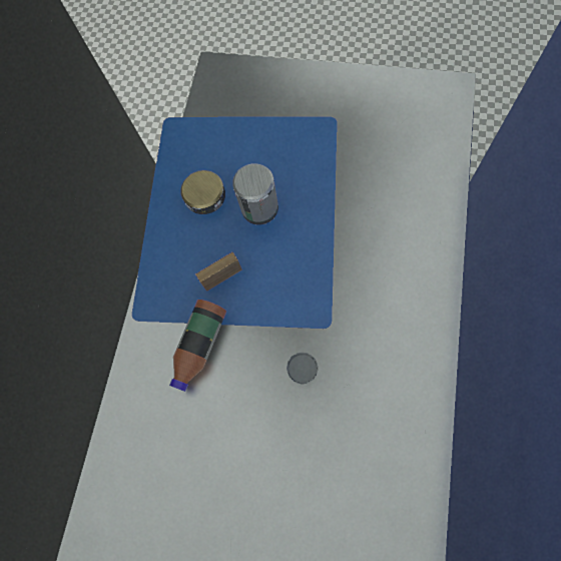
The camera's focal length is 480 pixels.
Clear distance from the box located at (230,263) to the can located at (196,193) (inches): 4.7
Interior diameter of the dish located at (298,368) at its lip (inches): 2.1
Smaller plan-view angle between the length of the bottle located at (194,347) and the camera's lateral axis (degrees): 70
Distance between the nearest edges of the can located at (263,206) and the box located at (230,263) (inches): 3.3
